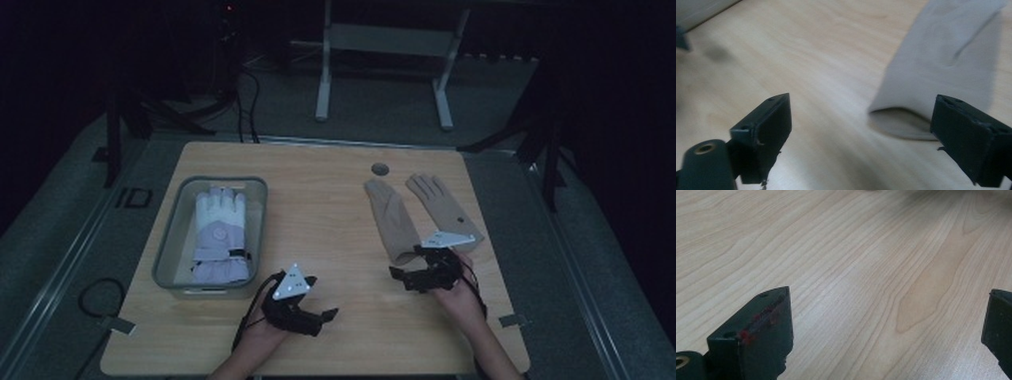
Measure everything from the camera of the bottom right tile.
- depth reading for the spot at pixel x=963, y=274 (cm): 18.2
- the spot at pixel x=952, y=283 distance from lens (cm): 17.5
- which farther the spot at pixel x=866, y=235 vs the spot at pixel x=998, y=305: spot at pixel x=866, y=235
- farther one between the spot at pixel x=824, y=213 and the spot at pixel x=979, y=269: spot at pixel x=824, y=213
